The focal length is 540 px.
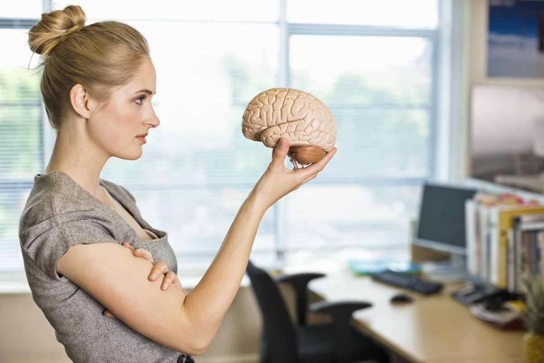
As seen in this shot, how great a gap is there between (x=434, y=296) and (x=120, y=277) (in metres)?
2.04

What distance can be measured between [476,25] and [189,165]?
6.41 ft

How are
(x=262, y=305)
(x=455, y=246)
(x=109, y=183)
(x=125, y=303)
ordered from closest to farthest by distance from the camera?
(x=125, y=303)
(x=109, y=183)
(x=262, y=305)
(x=455, y=246)

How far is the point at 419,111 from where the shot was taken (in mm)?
3535

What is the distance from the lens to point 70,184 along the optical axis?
3.59ft

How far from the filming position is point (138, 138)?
3.81ft

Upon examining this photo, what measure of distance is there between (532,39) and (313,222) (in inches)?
66.9

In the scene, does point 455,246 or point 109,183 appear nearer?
point 109,183

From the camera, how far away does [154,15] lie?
3213 millimetres

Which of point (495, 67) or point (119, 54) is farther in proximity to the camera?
point (495, 67)

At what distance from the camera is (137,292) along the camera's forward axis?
102 cm

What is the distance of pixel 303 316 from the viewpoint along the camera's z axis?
9.73 feet

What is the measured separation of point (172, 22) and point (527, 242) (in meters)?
2.27

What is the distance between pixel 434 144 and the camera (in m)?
3.58

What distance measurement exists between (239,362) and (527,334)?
185 centimetres

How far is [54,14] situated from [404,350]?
1.64 m

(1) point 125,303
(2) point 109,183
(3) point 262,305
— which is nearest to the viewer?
(1) point 125,303

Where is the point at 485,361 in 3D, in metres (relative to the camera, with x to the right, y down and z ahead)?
(0.76, 0.64, 1.94)

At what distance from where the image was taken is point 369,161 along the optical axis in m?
3.50

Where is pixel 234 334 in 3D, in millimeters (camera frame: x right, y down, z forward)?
(-229, 921, 3279)

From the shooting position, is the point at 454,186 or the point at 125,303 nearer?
the point at 125,303

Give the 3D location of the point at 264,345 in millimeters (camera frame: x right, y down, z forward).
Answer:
(-35, 813, 2688)

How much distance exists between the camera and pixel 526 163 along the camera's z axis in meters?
2.88
